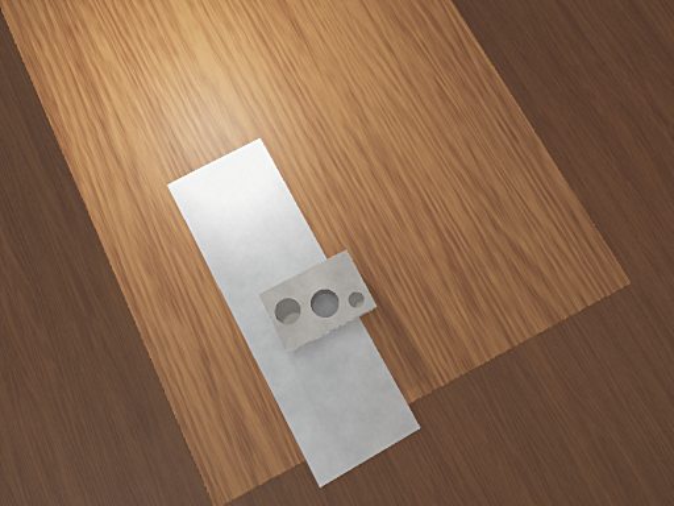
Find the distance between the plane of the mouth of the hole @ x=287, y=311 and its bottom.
roughly 1.6 cm
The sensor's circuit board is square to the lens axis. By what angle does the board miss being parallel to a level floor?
roughly 11 deg
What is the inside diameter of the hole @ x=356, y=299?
roughly 2.8 cm
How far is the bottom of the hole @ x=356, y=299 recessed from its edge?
roughly 1.0 cm
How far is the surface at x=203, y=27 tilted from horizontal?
roughly 0 deg
